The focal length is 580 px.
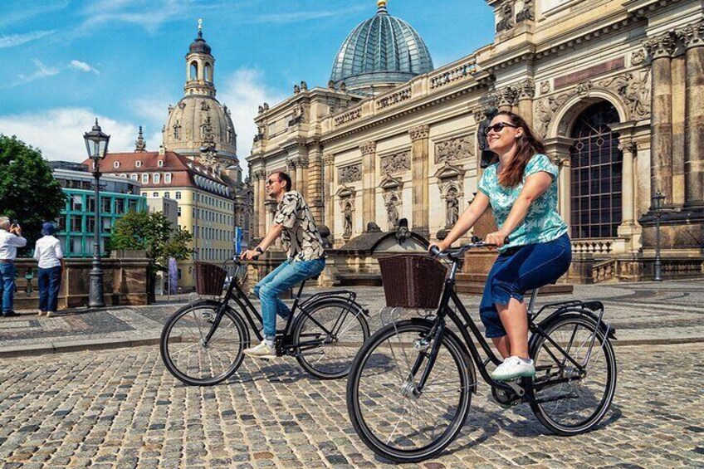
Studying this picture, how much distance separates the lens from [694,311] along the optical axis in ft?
33.8

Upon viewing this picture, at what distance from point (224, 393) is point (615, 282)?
19.6 meters

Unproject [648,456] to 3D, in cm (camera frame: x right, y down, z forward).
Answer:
(167, 125, 328)

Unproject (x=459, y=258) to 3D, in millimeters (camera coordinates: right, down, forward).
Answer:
(621, 139, 3363)

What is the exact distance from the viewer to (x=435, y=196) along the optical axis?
37.4m

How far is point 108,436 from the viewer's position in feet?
12.2

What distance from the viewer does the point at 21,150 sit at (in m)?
41.6

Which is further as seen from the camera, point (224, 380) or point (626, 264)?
point (626, 264)

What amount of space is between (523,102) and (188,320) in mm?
26712

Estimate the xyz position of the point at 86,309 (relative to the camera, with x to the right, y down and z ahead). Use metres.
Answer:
(-5.32, 1.50, 11.68)

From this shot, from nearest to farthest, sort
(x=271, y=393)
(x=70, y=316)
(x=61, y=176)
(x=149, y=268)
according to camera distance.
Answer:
(x=271, y=393)
(x=70, y=316)
(x=149, y=268)
(x=61, y=176)

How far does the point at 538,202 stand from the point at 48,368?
5.20 m

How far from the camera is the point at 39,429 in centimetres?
385

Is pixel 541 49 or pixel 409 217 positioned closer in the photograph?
pixel 541 49

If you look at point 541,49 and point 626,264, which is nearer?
point 626,264

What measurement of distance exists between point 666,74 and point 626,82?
231cm

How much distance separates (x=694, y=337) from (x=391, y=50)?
5358 cm

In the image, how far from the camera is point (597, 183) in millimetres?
27016

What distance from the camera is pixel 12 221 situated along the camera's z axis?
37438 mm

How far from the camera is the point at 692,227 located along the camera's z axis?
69.1 ft

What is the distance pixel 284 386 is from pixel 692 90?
21.8m

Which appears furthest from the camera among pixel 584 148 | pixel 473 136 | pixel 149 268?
pixel 473 136

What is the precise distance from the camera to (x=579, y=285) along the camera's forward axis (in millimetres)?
19547
